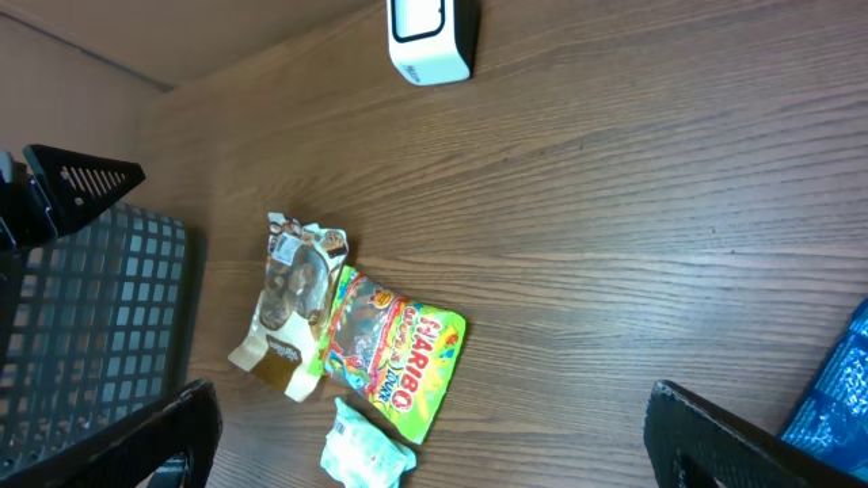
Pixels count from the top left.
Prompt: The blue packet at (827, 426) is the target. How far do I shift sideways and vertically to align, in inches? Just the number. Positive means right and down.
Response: (+10, +6)

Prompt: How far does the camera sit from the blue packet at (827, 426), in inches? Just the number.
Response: 11

